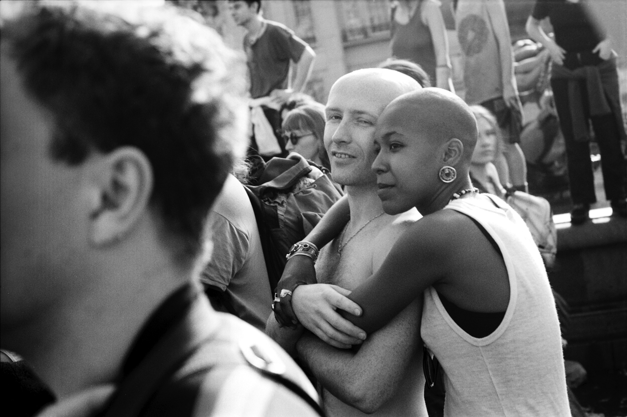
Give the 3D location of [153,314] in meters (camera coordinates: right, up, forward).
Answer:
(-0.19, -0.12, 0.85)

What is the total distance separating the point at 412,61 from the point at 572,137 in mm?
1957

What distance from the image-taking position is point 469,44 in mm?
7547

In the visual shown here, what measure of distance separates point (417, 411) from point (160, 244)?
137 centimetres

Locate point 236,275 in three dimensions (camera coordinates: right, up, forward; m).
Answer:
(-0.26, -0.23, 2.46)

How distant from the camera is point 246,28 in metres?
7.18

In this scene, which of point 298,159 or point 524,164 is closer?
point 298,159

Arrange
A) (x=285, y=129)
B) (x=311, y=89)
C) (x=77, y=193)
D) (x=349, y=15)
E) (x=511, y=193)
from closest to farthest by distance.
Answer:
(x=77, y=193)
(x=285, y=129)
(x=511, y=193)
(x=311, y=89)
(x=349, y=15)

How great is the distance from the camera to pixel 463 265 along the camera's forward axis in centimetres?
177

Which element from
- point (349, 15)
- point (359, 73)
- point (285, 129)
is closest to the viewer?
point (359, 73)

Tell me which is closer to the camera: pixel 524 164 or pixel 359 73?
pixel 359 73

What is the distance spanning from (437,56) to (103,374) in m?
6.47

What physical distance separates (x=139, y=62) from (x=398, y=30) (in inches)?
273

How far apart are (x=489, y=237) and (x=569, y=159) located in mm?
6356

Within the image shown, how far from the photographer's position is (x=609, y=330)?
6789 mm

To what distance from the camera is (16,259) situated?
0.82 meters

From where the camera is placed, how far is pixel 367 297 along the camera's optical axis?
6.21ft

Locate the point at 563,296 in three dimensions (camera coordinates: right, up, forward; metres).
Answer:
(2.42, -0.85, 7.06)

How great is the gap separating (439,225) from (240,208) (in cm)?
86

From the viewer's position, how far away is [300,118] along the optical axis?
3.93m

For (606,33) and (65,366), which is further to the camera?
(606,33)

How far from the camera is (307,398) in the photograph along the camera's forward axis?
0.88 m

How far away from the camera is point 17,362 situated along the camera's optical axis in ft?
4.55
